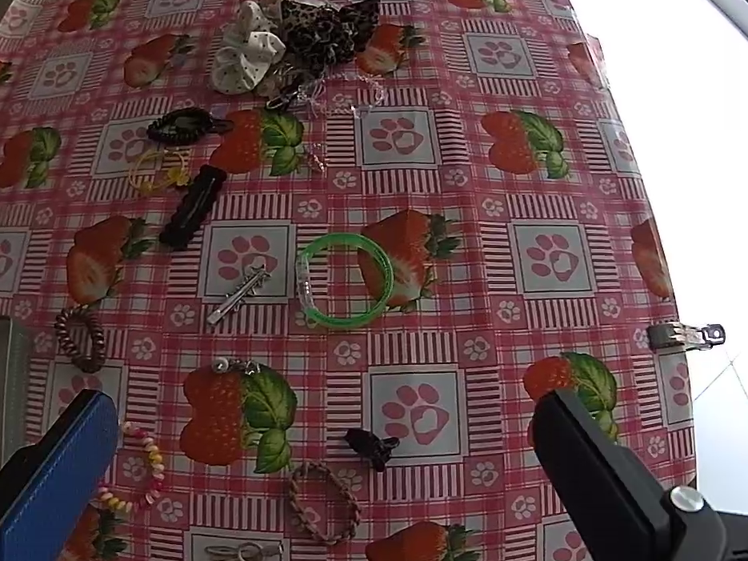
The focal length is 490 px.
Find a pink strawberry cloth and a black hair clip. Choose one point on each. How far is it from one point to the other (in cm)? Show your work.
Pink strawberry cloth: at (498, 133), depth: about 44.0 cm
Black hair clip: at (182, 126), depth: about 44.1 cm
Offset across the image: about 29.9 cm
Depth offset = 44.1 - 44.0 = 0.1 cm
Total distance = sqrt(offset across the image^2 + depth offset^2) = sqrt(29.9^2 + 0.1^2) = 29.9 cm
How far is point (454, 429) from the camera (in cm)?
33.0
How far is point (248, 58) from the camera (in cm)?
44.5
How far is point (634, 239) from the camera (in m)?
0.39
